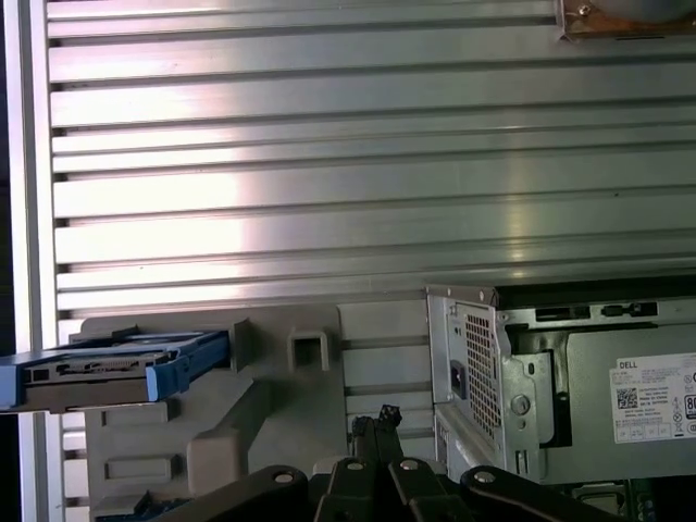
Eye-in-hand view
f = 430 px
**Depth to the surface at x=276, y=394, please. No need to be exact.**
Estimated at 36 cm.

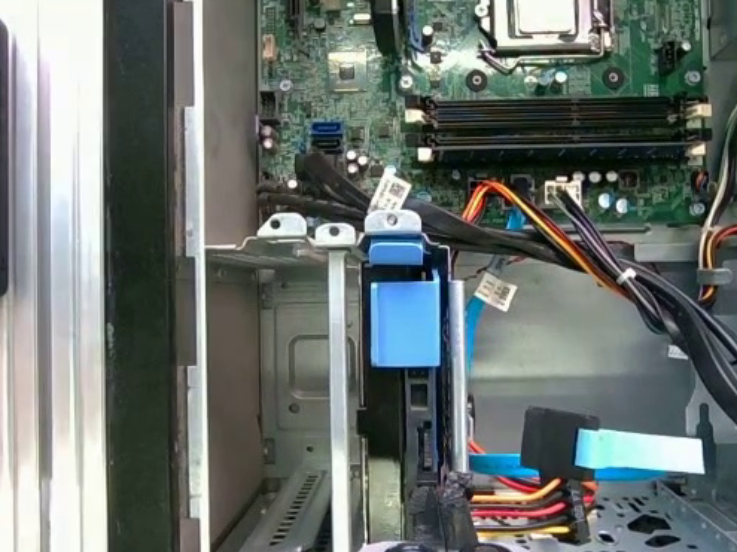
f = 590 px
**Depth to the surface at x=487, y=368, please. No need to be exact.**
Estimated at 33 cm.

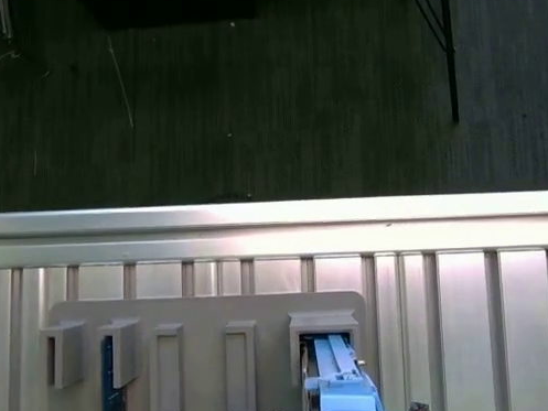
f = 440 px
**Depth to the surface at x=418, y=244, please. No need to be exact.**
Estimated at 28 cm.

